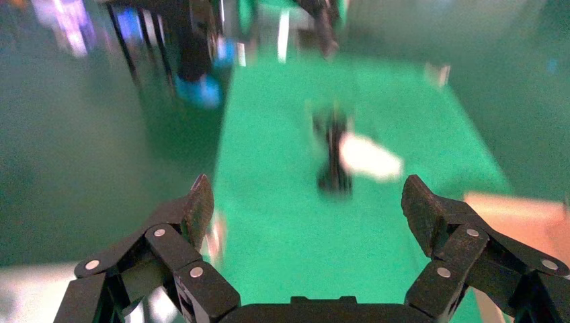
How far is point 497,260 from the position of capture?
93 millimetres

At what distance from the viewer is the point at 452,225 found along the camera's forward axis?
105 millimetres

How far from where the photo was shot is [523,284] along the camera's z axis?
8.7cm

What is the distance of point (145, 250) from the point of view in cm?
10.0
